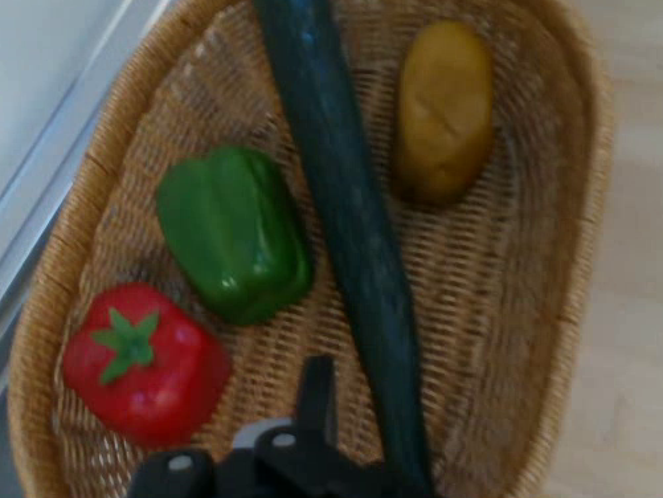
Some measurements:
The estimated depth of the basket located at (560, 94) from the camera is 39.4 centimeters.
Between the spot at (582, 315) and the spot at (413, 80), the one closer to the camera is the spot at (582, 315).
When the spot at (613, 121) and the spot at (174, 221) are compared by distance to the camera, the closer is the spot at (613, 121).
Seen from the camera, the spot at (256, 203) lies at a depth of 40.0 centimeters.
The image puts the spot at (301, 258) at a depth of 40.5 centimeters.
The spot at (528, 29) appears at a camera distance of 40.6 centimeters.
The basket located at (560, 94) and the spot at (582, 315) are 12.6 centimeters apart.
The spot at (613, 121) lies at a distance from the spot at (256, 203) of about 17.3 centimeters.
